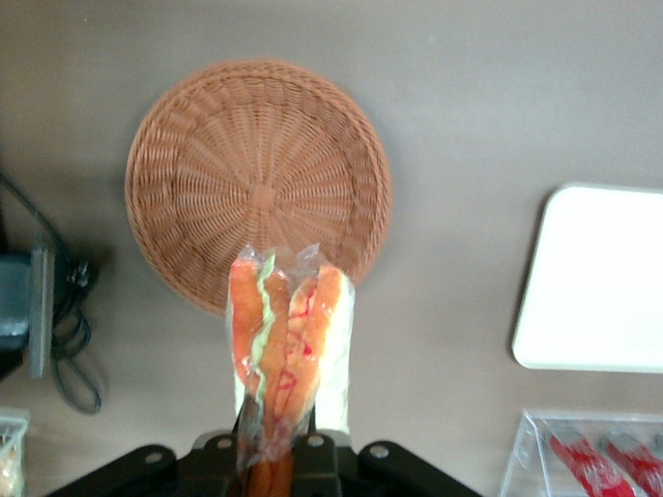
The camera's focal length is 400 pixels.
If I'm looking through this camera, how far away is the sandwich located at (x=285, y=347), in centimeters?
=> 13.8 centimeters.
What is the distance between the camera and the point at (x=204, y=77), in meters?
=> 0.398 meters.
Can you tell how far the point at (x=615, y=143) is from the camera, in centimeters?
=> 50.6 centimeters.
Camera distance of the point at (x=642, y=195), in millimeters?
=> 525 millimeters.
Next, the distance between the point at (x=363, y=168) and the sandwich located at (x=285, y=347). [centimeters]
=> 34.9 centimeters.
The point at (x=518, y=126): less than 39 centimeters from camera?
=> Nope.
